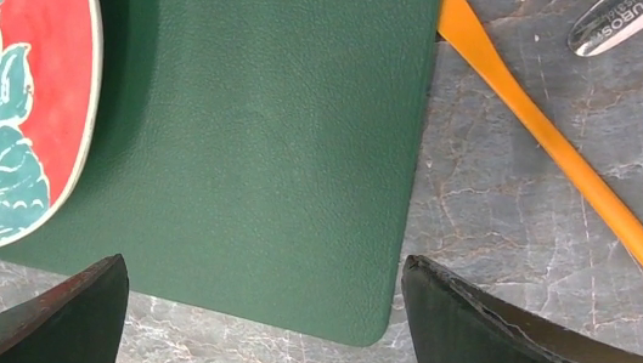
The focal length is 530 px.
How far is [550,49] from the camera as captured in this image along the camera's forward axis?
0.19 meters

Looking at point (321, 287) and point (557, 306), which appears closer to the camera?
point (557, 306)

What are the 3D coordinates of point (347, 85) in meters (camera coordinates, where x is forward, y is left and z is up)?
(0.207, -0.009, 0.037)

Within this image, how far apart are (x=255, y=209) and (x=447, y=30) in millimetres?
105

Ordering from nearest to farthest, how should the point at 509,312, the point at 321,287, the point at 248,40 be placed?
the point at 509,312 < the point at 248,40 < the point at 321,287

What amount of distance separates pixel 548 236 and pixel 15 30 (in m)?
0.24

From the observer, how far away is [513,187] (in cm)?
20.4

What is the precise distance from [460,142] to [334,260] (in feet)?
0.23

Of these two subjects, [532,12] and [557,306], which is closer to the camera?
[532,12]

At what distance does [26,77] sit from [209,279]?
126mm

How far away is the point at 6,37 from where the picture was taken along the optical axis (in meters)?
0.23

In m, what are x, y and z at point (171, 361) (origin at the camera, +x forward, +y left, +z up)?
(0.268, 0.080, -0.096)

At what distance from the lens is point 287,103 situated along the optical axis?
0.704 feet

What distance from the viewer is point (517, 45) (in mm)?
191

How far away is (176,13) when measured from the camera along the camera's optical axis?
21.6 cm

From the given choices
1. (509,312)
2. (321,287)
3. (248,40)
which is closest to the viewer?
(509,312)

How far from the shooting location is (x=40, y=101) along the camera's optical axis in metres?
0.23

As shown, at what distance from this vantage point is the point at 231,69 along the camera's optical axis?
0.710ft

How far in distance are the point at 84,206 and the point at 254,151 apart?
3.89 inches

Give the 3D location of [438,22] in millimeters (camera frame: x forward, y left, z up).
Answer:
(193, -40, 56)

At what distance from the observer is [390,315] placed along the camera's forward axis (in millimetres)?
230

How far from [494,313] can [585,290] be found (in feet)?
0.42
